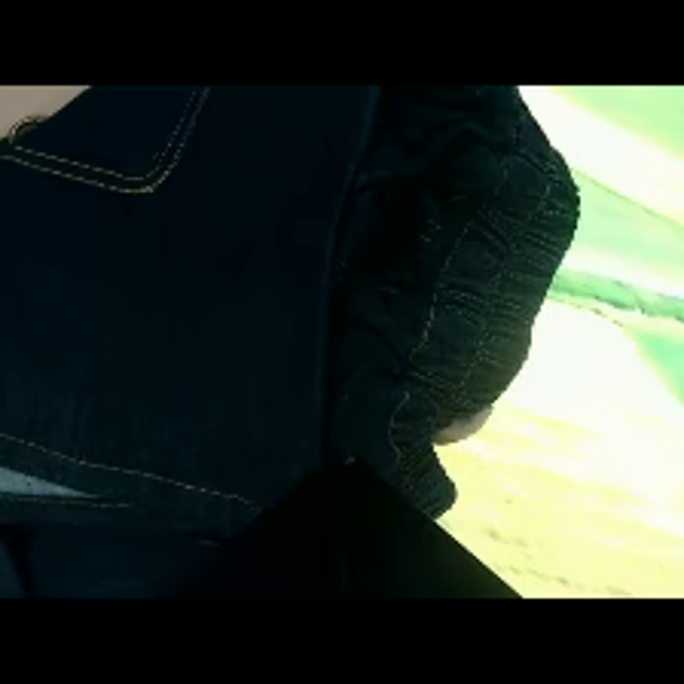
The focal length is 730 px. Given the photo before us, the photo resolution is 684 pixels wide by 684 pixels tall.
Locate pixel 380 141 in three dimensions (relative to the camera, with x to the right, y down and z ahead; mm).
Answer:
(26, -90, 312)

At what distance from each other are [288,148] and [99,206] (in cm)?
8.8

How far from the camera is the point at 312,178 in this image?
313 mm

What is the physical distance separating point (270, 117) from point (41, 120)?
0.105m

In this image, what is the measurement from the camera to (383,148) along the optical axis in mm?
312

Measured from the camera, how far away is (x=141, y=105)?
0.321m

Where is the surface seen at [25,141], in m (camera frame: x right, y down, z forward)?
(-0.132, -0.096, 0.330)

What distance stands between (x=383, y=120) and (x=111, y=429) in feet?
0.588

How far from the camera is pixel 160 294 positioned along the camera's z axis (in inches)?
12.71

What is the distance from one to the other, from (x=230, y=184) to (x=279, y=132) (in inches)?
1.20

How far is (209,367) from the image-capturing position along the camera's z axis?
0.319 meters

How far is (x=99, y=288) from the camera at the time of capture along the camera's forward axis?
0.327 metres

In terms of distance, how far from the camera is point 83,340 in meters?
0.328

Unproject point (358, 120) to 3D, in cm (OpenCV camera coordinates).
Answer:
(1.7, -9.9, 31.0)

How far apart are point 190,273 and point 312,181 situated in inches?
2.61

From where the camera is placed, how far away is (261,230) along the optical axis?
31.7 centimetres

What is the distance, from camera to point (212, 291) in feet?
1.047

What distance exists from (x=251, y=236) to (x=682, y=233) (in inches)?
7.56
